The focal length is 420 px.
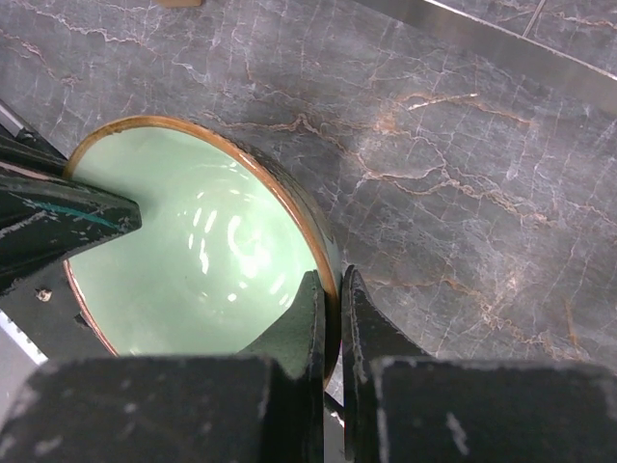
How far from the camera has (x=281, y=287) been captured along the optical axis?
182 millimetres

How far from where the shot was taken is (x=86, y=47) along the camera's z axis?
0.270 metres

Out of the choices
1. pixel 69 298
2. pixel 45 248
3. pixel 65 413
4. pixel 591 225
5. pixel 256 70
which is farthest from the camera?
pixel 69 298

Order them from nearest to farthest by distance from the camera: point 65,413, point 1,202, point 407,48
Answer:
point 65,413
point 1,202
point 407,48

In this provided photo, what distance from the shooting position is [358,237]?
8.56 inches

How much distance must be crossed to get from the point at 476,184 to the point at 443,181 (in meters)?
0.016

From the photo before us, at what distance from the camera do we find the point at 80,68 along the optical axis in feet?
0.896

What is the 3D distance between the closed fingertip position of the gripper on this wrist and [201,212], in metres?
0.071

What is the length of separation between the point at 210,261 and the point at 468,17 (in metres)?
0.165

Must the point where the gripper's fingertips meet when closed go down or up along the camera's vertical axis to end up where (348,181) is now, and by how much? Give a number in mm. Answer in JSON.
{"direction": "up", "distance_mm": 43}

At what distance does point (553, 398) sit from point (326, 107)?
20.4 cm

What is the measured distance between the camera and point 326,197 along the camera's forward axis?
0.729 feet

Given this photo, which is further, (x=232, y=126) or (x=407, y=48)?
(x=232, y=126)

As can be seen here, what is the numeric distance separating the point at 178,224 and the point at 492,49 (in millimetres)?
164

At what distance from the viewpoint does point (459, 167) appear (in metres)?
0.198

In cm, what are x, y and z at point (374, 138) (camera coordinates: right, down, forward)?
(3.4, -4.7, 21.1)

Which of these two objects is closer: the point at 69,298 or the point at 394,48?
the point at 394,48

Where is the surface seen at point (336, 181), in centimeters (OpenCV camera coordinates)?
(1.5, -2.6, 22.0)

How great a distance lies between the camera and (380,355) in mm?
76

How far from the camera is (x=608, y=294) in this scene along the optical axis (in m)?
0.178

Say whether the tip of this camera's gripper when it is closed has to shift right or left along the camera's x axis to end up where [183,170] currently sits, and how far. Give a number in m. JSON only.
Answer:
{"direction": "left", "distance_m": 0.060}

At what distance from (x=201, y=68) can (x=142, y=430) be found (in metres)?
0.242

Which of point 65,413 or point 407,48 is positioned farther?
point 407,48

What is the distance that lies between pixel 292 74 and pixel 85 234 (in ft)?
0.424

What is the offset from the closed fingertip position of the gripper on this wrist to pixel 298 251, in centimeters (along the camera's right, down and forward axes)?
(-1.4, -0.9, 2.8)

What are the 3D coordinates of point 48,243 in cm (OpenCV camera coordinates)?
(-9.2, 0.4, 15.5)

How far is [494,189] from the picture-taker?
19.3cm
